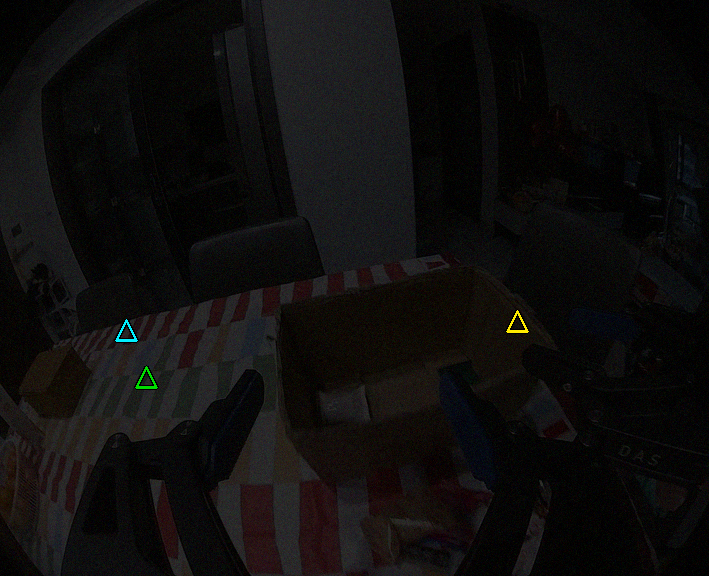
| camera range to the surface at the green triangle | 411 millimetres. |
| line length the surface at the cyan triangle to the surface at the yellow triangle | 840 millimetres. |
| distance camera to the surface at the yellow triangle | 237 millimetres. |
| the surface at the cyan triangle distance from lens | 551 millimetres. |
